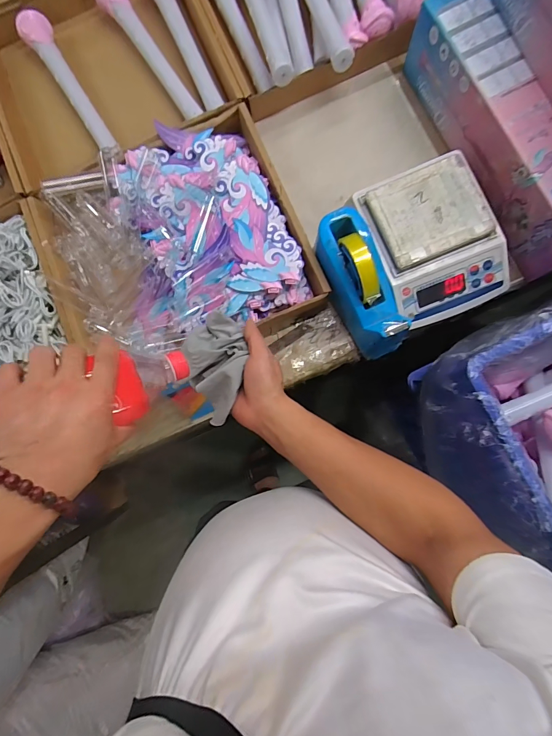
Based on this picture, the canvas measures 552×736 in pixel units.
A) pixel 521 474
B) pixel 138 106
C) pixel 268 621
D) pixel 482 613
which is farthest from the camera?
pixel 138 106

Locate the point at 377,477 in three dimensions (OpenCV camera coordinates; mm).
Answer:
(99, 106, 356)

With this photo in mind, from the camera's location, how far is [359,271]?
47.5 cm

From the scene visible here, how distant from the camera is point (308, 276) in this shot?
57.6 centimetres

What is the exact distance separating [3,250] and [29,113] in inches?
11.44

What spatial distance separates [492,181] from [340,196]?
0.745ft

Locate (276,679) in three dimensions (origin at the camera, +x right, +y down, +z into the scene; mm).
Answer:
(1, 185, 217)

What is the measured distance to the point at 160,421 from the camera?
1.907ft

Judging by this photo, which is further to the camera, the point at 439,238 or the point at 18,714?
the point at 18,714

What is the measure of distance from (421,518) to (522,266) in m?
0.451

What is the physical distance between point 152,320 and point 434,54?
58.4 cm

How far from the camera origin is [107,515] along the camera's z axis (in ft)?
3.630

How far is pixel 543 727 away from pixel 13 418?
339 millimetres

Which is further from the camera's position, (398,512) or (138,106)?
(138,106)

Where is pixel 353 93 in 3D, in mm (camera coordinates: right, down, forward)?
(132, -471, 626)

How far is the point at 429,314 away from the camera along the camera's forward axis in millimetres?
550

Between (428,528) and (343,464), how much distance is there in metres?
0.093

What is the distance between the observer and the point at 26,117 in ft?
2.171

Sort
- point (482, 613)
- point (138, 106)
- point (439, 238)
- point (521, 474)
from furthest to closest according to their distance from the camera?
point (138, 106)
point (439, 238)
point (521, 474)
point (482, 613)

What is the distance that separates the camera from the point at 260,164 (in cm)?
58.3

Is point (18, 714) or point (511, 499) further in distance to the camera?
point (18, 714)

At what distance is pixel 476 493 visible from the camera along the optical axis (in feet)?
1.616

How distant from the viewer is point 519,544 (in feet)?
1.545
